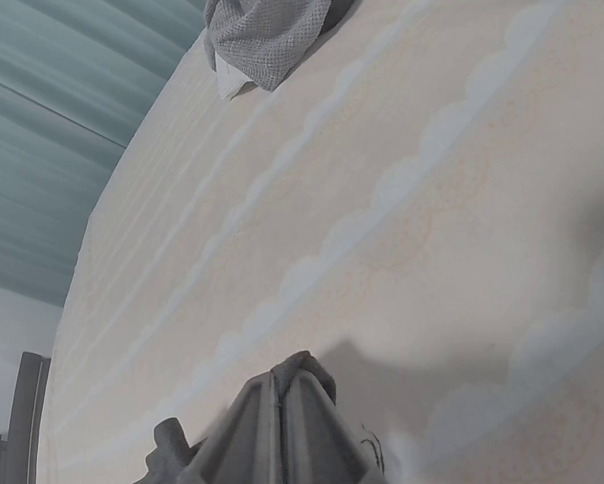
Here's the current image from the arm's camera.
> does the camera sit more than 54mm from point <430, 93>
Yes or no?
Yes.
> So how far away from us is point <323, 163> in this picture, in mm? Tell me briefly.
The camera depth at point <323, 163> is 146mm.
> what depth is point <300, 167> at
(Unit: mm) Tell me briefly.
The depth of point <300, 167> is 158mm.
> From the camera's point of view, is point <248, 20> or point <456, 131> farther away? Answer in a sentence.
In terms of distance to the camera, between point <456, 131> and point <248, 20> the larger belongs to point <248, 20>.
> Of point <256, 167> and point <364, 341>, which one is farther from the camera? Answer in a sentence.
Of point <364, 341> and point <256, 167>, the one sitting further away is point <256, 167>.
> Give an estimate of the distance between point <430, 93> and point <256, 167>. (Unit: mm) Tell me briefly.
A string stretched from point <430, 93> to point <256, 167> would measure 117mm.
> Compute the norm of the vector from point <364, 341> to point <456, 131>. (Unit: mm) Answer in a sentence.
The direct distance between point <364, 341> and point <456, 131> works out to 84mm.
